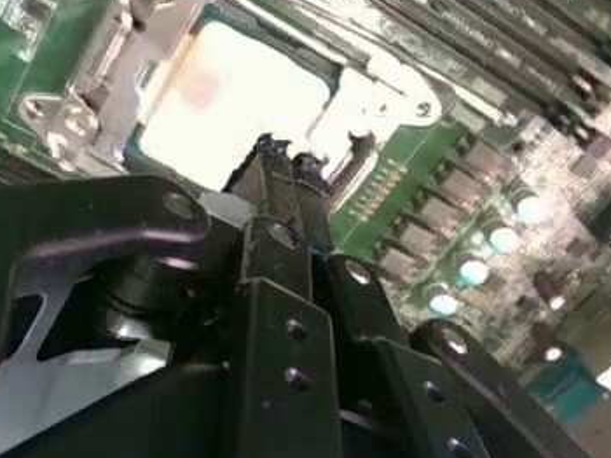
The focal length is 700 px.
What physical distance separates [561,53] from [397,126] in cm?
4.7

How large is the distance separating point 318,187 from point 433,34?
0.062m

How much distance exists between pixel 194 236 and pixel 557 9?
12.9cm

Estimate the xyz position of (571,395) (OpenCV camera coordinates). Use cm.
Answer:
(9.3, 5.8, 25.3)

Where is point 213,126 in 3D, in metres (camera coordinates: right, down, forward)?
(-0.025, -0.028, 0.187)

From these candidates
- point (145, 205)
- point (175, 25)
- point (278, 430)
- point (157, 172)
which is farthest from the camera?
point (157, 172)

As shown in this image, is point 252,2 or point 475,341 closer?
point 475,341

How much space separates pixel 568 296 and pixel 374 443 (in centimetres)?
16.9

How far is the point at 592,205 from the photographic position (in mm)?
223

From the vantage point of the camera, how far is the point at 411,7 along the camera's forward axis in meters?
0.184

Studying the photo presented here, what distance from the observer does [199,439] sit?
0.075 m

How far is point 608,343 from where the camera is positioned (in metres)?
0.227

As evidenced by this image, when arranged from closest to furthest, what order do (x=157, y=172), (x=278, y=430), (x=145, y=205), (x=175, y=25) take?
(x=278, y=430)
(x=145, y=205)
(x=175, y=25)
(x=157, y=172)

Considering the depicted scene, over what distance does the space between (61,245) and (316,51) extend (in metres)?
0.114

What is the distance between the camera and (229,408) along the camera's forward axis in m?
0.076

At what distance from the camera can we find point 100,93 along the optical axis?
18.1cm

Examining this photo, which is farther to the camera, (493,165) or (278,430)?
(493,165)

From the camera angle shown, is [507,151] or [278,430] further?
[507,151]

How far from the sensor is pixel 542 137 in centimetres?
20.9

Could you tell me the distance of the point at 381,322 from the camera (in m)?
0.115

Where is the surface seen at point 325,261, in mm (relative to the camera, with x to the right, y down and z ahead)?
(3, 6, 128)

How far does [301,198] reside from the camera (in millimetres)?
146
